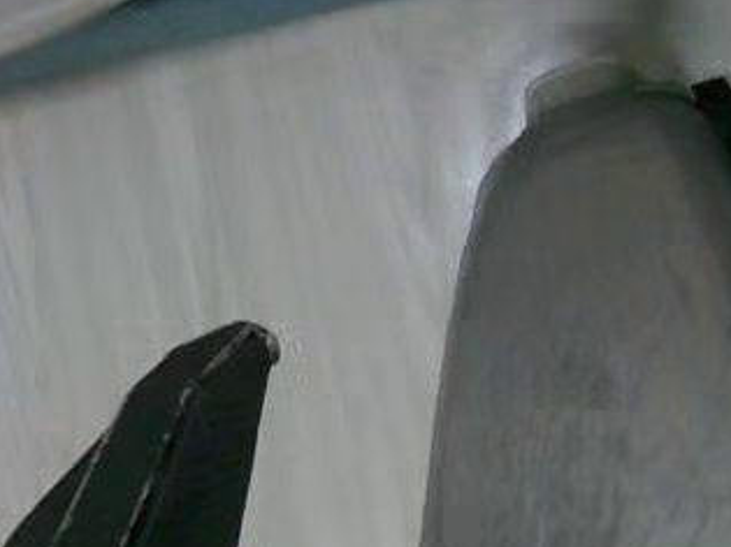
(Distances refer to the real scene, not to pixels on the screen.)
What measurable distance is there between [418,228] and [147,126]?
0.616 feet

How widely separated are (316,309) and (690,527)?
0.505 metres

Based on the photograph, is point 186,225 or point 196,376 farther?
point 186,225

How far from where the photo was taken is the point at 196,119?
61.3cm

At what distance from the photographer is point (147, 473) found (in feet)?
0.274

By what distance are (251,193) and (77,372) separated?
18.1cm

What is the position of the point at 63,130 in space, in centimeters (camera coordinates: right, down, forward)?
(-19.5, -9.4, 64.1)

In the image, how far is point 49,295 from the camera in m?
0.671

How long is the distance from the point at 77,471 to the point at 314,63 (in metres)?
0.520

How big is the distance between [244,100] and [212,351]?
0.518m

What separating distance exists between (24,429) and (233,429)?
0.649 meters

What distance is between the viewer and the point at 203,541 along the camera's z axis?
9.0cm

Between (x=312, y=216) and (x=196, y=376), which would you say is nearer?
(x=196, y=376)

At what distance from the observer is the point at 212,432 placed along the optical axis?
0.094 metres

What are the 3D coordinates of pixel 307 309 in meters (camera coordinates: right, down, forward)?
(-0.035, 0.022, 0.616)

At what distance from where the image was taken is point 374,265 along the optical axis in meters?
0.597

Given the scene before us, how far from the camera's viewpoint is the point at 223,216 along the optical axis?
2.036ft

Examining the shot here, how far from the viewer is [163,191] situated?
628 millimetres

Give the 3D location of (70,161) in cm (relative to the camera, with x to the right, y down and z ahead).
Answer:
(-19.0, -7.4, 64.3)

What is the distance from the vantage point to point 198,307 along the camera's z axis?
0.639 m
